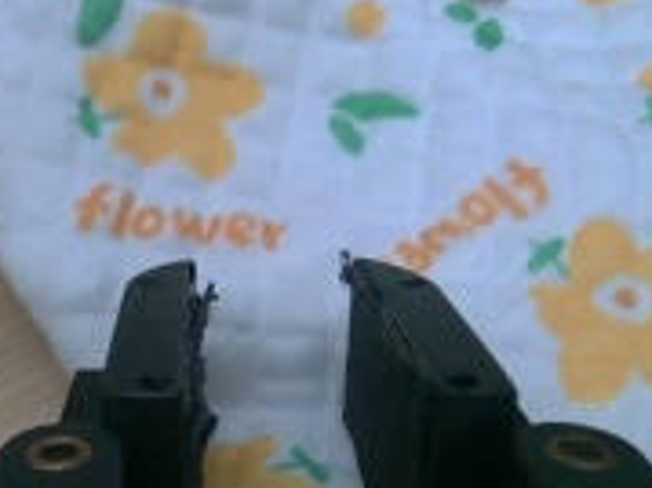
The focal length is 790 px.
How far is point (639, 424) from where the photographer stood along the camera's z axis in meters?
0.100

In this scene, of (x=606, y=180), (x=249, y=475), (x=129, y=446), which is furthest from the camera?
(x=606, y=180)

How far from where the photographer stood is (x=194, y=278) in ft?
0.314

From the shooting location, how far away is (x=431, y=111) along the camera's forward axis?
12.5cm

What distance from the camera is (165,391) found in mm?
70

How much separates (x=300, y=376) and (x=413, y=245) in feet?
0.079

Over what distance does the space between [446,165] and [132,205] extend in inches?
1.78

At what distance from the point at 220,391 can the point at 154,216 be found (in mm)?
25

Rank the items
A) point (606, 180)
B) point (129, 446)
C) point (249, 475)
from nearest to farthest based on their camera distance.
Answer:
point (129, 446), point (249, 475), point (606, 180)

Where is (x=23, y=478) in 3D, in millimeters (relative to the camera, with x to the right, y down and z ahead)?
(-25, 19, 61)

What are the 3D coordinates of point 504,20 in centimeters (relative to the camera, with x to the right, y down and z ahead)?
(3.0, -3.9, 14.7)

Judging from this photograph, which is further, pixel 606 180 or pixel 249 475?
pixel 606 180

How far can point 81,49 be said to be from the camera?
0.110 m

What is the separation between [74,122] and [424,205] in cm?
5.0

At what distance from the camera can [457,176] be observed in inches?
4.60

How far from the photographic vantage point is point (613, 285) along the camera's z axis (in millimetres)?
109

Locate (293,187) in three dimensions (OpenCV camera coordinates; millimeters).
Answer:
(-5, -8, 111)

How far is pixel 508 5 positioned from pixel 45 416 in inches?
4.22

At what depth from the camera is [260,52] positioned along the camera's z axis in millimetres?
121

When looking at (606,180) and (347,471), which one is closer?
(347,471)

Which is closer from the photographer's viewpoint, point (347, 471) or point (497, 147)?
point (347, 471)

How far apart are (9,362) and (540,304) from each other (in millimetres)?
78

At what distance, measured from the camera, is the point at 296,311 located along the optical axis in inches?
3.90
